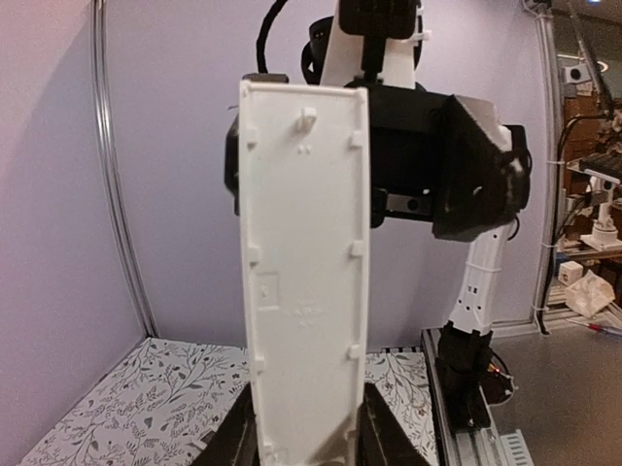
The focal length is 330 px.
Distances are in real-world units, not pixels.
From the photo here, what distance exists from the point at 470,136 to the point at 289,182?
0.08 m

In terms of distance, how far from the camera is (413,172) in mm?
159

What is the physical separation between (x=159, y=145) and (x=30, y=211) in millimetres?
333

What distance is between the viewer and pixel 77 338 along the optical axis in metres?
0.59

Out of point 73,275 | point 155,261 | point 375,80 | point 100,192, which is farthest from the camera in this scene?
point 155,261

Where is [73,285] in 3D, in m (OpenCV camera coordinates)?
(-0.527, 0.128, 0.607)

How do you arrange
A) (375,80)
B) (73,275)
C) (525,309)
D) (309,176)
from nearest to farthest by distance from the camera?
1. (309,176)
2. (375,80)
3. (73,275)
4. (525,309)

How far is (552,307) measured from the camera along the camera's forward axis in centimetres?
69.6

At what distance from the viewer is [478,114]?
0.11 metres

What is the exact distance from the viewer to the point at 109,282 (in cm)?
72.7

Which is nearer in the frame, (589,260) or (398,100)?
(398,100)

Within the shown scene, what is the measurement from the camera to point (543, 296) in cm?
63.2

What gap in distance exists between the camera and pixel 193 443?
1.498 feet

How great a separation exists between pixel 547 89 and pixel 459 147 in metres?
0.64

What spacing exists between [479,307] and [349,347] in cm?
44.7

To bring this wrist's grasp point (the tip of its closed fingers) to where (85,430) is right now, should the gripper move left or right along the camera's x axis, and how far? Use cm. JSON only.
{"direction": "left", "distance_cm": 43.1}

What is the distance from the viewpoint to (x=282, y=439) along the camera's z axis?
0.243 ft

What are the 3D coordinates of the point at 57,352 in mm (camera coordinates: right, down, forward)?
(-532, 263, 530)

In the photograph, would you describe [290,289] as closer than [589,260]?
Yes

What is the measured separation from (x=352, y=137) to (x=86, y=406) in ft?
2.52

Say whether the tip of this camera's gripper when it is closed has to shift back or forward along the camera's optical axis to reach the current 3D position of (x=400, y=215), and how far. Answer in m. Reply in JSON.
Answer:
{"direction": "forward", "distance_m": 0.072}

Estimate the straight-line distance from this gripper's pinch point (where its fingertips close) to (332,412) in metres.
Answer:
0.02

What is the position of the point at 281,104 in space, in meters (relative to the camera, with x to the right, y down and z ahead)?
(-0.006, -0.026, 0.066)

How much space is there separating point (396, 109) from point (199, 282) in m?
0.74

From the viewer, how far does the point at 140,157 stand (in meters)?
0.72

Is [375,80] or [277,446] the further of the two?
[375,80]

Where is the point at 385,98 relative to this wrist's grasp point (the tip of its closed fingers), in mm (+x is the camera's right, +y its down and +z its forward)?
(33, -109, 42)
